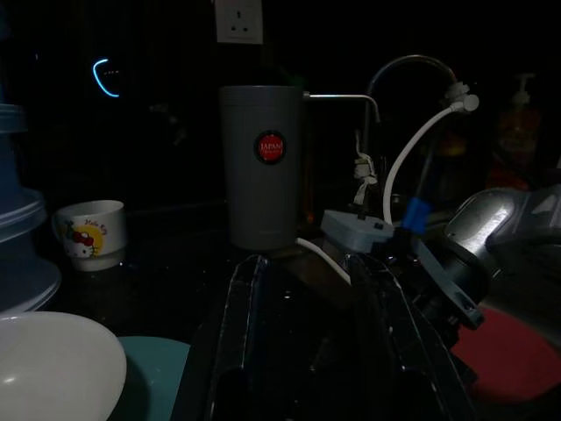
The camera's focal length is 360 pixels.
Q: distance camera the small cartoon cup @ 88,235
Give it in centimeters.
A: 46.8
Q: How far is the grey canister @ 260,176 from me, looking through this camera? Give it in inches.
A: 20.6
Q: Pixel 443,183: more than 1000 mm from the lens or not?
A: No.
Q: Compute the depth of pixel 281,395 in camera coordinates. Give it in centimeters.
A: 28.0
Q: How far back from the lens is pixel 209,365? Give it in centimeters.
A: 6.7
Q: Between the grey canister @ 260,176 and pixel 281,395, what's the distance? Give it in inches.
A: 12.3
